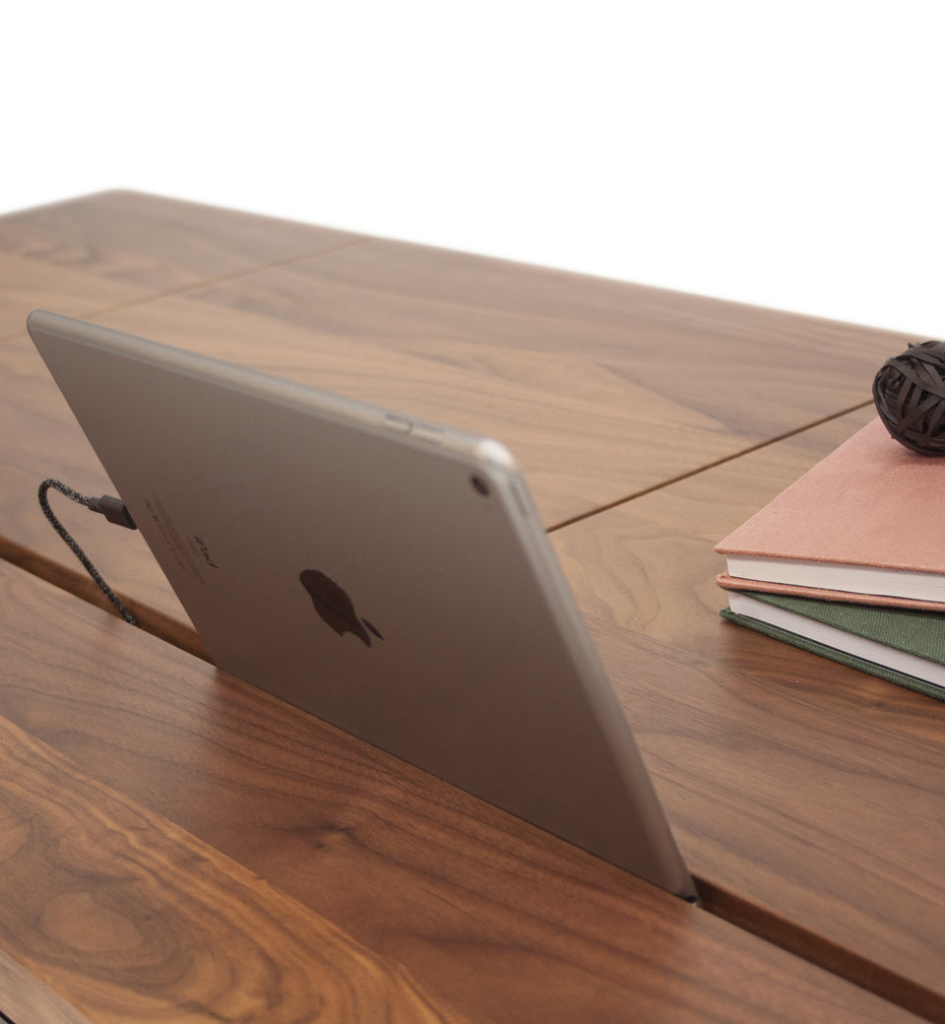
Q: From where the camera stands, is the braided cable at 75,544 or the silver tablet closer?
A: silver tablet
Q: checking depth order, the point at 657,517 or the point at 869,538 nearer the camera?
A: point at 869,538
Q: Quick one: depth of the apple logo (mm)? A rough figure will do.
A: 649
Q: Can you estimate how far the braided cable at 75,544 is from the apple logo at 336,607 (mm)? A rough figure will do.
A: 212
Q: For the point at 183,473 and the point at 512,289, whose distance to the camera is larger?
A: point at 512,289
Q: Give the 3D distance separating the silver tablet at 371,582 and the point at 869,538. I need it in mm. A rough figure will do.
A: 206
